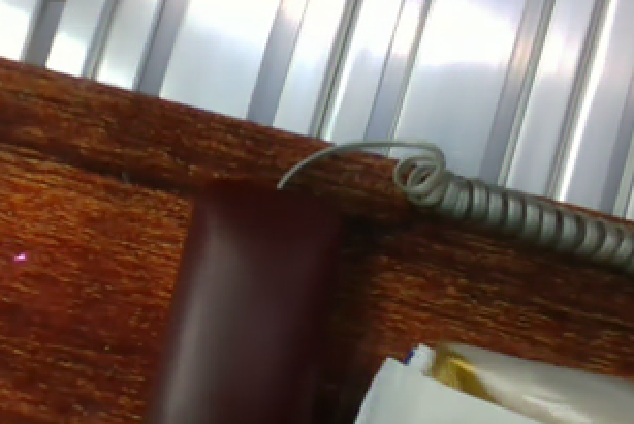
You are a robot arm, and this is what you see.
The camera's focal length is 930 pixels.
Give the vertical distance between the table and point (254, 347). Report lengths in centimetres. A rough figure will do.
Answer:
3 centimetres
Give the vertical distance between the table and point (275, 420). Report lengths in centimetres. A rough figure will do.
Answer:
3 centimetres
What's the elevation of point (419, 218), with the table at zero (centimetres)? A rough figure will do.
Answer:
0 centimetres
